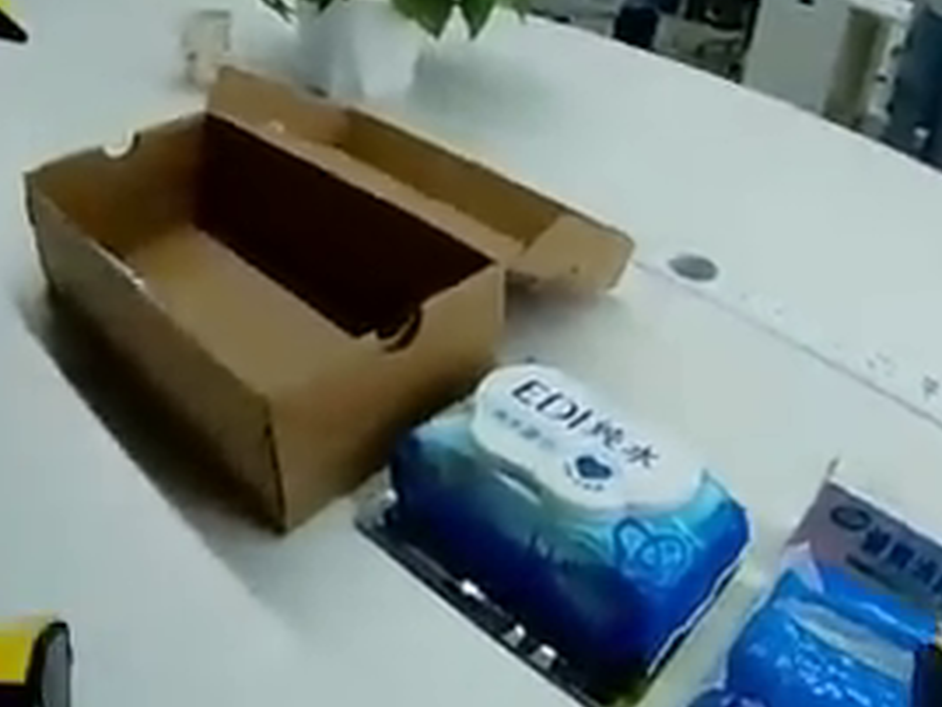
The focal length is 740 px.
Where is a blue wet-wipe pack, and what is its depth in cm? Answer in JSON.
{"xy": [604, 537], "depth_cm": 27.6}
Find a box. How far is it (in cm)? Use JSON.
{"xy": [285, 257], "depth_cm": 49.7}
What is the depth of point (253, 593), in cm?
29.8
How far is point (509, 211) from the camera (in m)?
0.558
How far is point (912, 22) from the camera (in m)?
2.330
